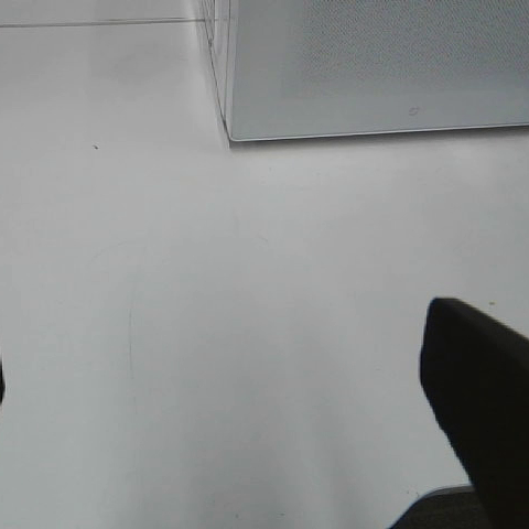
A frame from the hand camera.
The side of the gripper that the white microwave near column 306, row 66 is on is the right.
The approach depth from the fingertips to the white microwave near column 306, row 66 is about 383 mm.
